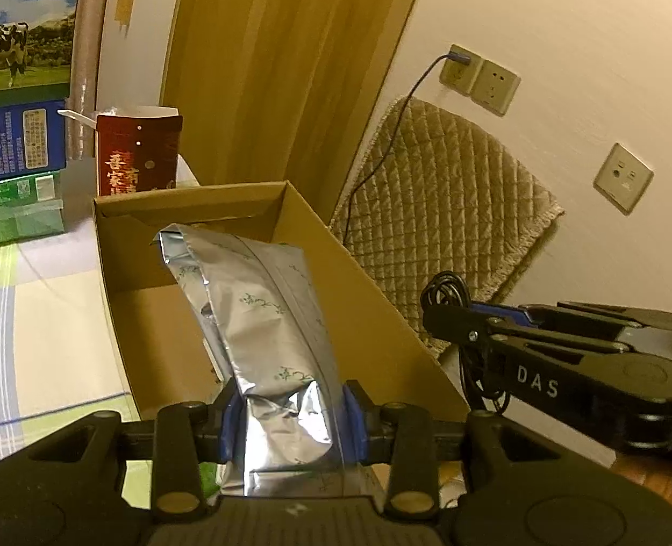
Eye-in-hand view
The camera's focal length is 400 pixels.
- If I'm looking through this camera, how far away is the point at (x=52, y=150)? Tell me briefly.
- I'd estimate 0.360 m.
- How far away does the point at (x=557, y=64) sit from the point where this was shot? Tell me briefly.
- Roughly 0.562 m from the viewpoint.
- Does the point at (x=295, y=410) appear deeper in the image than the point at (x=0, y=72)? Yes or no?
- No
